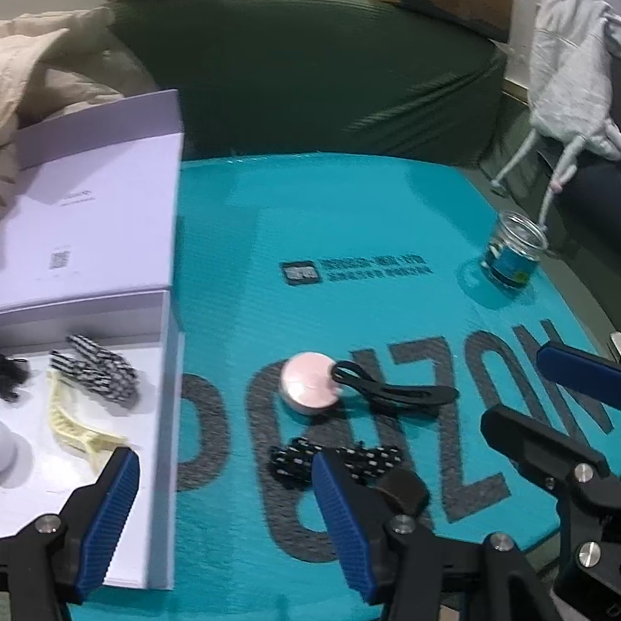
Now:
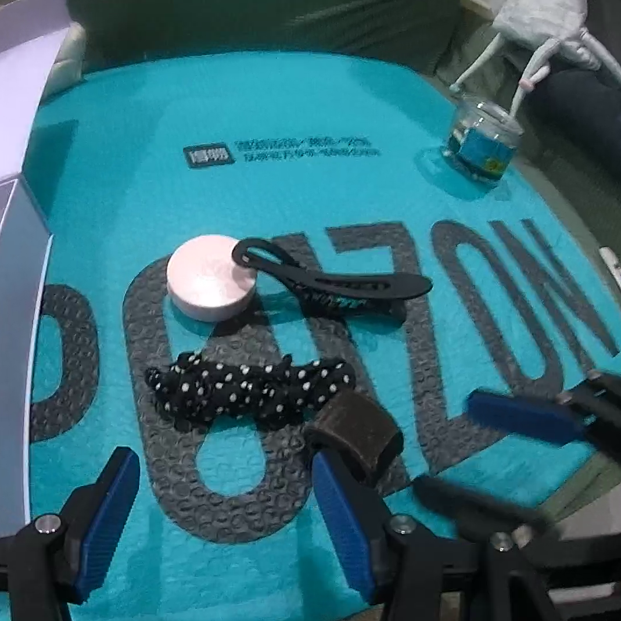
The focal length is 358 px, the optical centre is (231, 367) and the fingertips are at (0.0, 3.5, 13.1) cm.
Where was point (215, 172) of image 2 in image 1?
[306, 289]
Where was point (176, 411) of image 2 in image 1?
[287, 475]
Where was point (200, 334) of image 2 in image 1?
[302, 424]
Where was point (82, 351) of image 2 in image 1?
[215, 429]
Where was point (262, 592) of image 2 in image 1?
[336, 595]
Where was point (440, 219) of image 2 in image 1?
[473, 331]
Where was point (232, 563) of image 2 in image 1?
[317, 575]
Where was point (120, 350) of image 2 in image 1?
[244, 430]
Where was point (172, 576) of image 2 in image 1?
[276, 584]
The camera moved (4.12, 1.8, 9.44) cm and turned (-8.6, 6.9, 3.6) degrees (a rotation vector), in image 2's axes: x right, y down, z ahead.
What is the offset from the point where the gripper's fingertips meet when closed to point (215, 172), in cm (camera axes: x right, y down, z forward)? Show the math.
Same point in image 1: (306, 289)
Lens distortion: too large to triangulate
Depth ≈ 25.6 cm
Right of the camera ≈ -1.3 cm
Down from the camera ≈ -15.6 cm
Offset = (right, down, depth) − fingertips = (-1.3, -15.6, 25.6) − (0.0, 3.5, 13.1) = (-1.3, -19.1, 12.5) cm
Between the fingers? no
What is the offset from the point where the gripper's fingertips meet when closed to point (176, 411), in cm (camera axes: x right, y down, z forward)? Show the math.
Same point in image 1: (287, 475)
Lens distortion: small
With the camera's turn undone = (287, 475) rotated by (8.6, -6.9, -3.6) degrees = (247, 415)
Disparity in x = 247 − 176 = 71 px
Pixels from centre = 247 − 231 = 16 px
Depth = (focal length × move right − pixels from centre × move ahead) ÷ disparity = (358 × 4.12 − 16 × 9.44) ÷ 71 = (1474.96 − 151.04) ÷ 71 = 1323.92 ÷ 71 = 18.6 cm
Right of the camera = (x − centre x) × depth ÷ focal length = (176 − 231) × 18.6 ÷ 358 = -2.9 cm
Down from the camera = (y − centre y) × depth ÷ focal length = (411 − 367) × 18.6 ÷ 358 = 2.3 cm
Offset = (right, down, depth) − fingertips = (-2.9, 2.3, 18.6) − (0.0, 3.5, 13.1) = (-2.9, -1.2, 5.5) cm
Between the fingers? no
